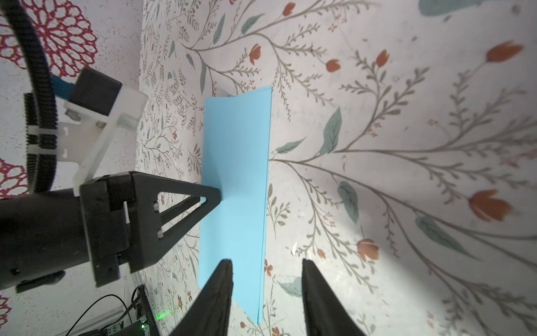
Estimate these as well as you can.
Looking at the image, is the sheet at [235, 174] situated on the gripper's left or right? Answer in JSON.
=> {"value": "left"}
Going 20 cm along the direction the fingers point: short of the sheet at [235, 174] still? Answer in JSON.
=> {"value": false}
